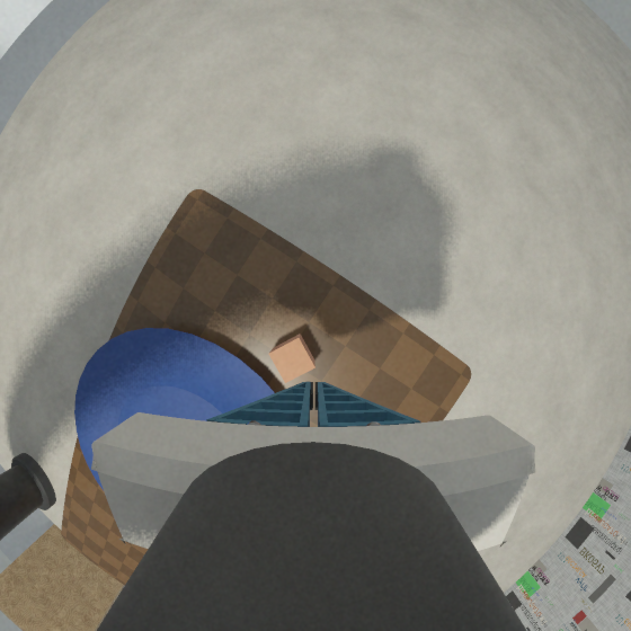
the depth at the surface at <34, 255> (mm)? Depth: 219 mm.
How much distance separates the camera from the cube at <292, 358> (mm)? Close to 203 mm.
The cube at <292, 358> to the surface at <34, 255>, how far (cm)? I get 32.6 cm.
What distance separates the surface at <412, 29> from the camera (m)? About 0.210 m.
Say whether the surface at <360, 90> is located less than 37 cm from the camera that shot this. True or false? true
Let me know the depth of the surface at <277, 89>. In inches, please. It's about 8.4 in away.
